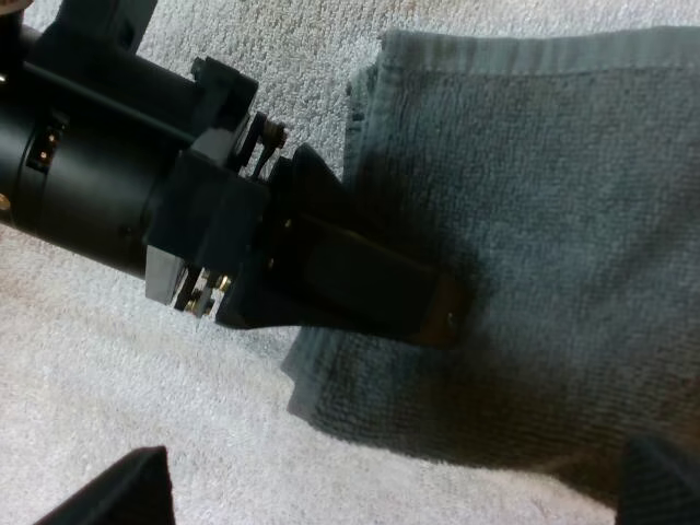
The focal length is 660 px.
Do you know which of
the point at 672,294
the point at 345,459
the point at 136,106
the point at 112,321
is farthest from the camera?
the point at 112,321

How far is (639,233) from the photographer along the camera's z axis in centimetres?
22.0

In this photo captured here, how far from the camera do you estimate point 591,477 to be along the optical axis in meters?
0.228

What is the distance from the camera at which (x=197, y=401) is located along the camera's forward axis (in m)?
0.307

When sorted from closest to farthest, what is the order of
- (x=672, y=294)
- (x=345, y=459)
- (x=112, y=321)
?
(x=672, y=294)
(x=345, y=459)
(x=112, y=321)

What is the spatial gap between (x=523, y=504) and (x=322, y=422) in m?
0.084

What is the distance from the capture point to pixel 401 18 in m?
0.266

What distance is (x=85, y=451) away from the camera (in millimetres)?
338

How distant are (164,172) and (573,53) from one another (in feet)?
0.492

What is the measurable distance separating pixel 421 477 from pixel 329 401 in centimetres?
4.6

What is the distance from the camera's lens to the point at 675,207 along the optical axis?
0.217 meters

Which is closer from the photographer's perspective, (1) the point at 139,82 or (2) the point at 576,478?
(1) the point at 139,82

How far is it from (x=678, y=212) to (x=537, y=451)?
9.3 centimetres

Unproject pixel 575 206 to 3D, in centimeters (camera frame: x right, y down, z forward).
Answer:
(7.5, -2.3, 23.0)

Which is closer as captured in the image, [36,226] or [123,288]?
[36,226]

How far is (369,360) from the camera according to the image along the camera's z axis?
0.856ft

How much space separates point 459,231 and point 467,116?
4.2 cm

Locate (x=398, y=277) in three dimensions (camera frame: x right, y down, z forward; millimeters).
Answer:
(12, 2, 196)

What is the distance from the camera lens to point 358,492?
10.52 inches

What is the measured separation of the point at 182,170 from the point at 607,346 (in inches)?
5.87

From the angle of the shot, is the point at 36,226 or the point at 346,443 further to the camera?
the point at 346,443

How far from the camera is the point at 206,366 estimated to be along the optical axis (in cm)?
30.6

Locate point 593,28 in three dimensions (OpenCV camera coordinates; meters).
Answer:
(0.081, -0.084, 0.233)
